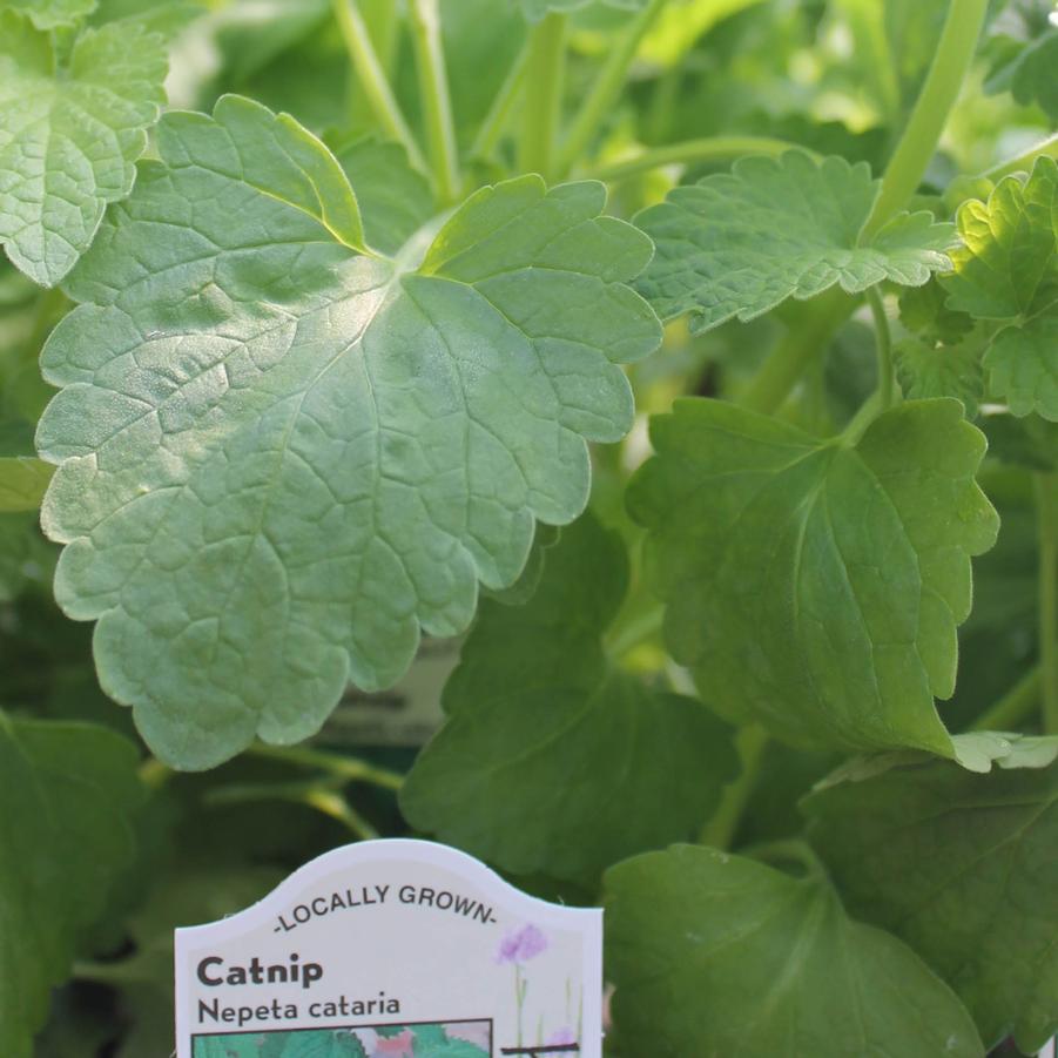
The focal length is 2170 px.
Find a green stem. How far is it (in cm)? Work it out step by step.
Position in the image: (1048, 597)
Endpoints: (1048, 474), (1050, 733)
Span in pixels = sqrt((1050 - 1048)**2 + (733 - 474)**2) = 259 px
Actual span ~ 3.7 cm
Distance from the camera = focal length * actual span / span in pixels = 2170 * 3.7 / 259 = 31.0 cm
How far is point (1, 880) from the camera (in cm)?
27.2
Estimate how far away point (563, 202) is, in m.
0.259
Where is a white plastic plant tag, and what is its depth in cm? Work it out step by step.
Position in the image: (391, 966)
Endpoints: (176, 970), (599, 959)
Span in pixels = sqrt((599 - 176)**2 + (970 - 959)**2) = 423 px
Actual span ~ 4.9 cm
Distance from the camera = focal length * actual span / span in pixels = 2170 * 4.9 / 423 = 25.1 cm
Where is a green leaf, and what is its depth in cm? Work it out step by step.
Position in the image: (315, 425)
Endpoints: (99, 669), (564, 186)
Span in pixels = sqrt((564 - 99)**2 + (669 - 186)**2) = 670 px
Actual span ~ 7.6 cm
Distance from the camera = focal length * actual span / span in pixels = 2170 * 7.6 / 670 = 24.6 cm
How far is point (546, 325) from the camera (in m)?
0.254
